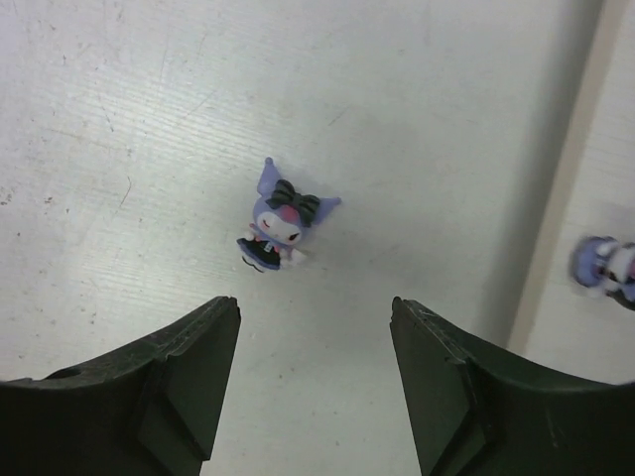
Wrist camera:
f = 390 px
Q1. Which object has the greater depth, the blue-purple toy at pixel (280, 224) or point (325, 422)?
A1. Point (325, 422)

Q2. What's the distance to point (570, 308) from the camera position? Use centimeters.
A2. ~23.4 cm

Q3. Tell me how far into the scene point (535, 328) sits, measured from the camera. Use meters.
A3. ~0.232 m

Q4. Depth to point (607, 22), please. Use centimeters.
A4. ~21.6 cm

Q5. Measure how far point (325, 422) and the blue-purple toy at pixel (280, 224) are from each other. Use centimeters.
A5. ~16.0 cm

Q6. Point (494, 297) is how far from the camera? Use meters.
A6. ~0.297 m

